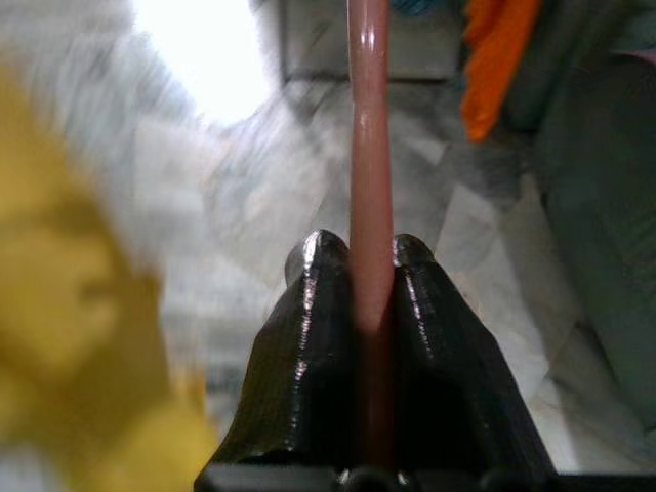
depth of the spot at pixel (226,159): 106.5 centimeters
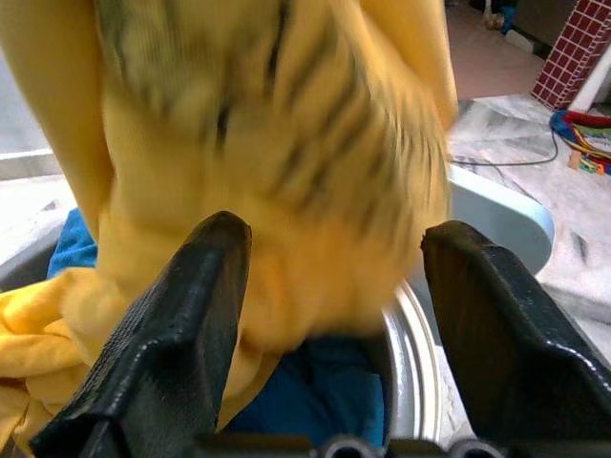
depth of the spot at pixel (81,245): 30.1 centimeters
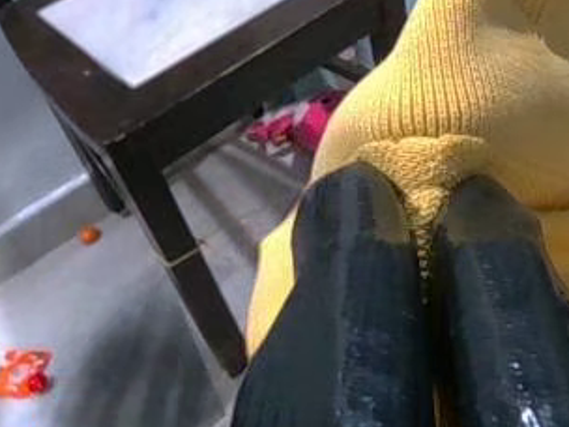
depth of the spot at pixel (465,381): 6.4 centimeters
